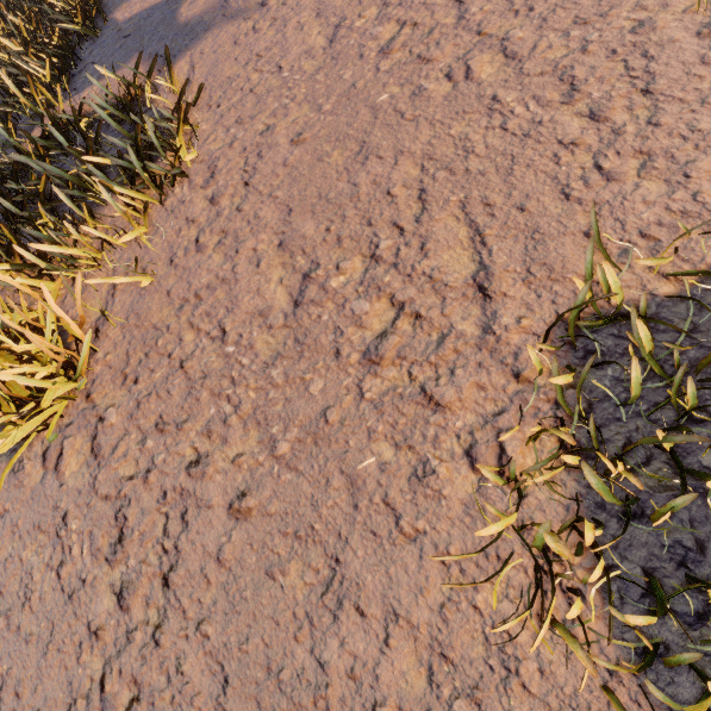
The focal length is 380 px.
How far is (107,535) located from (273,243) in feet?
12.5

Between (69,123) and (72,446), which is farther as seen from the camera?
(69,123)

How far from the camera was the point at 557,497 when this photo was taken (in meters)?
2.97

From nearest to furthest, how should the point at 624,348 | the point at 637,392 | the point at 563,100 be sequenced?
the point at 637,392 < the point at 624,348 < the point at 563,100

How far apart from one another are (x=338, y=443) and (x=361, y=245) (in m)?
2.31

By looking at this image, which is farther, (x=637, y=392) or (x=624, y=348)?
(x=624, y=348)

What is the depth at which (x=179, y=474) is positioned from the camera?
160 inches

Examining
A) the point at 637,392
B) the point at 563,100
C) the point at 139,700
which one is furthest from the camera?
the point at 563,100

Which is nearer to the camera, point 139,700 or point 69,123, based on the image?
point 139,700

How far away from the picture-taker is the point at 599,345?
3.29 m

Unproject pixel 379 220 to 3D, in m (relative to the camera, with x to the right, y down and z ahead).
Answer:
(0.29, -1.62, 4.57)

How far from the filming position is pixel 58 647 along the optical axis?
403 cm

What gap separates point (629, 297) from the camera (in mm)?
3370

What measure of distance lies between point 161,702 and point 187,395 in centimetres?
282

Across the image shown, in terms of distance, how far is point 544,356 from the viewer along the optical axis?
131 inches

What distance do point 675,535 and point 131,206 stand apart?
7434mm

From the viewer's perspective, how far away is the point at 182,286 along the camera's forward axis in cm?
513

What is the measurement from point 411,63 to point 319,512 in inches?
241

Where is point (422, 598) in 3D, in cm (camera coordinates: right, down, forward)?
(53, 191, 299)

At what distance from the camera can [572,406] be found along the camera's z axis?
3180mm

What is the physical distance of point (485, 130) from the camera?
4.61 metres

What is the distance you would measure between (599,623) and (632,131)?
15.2 ft

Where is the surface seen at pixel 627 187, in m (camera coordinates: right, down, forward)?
(2.73, -1.69, 3.76)
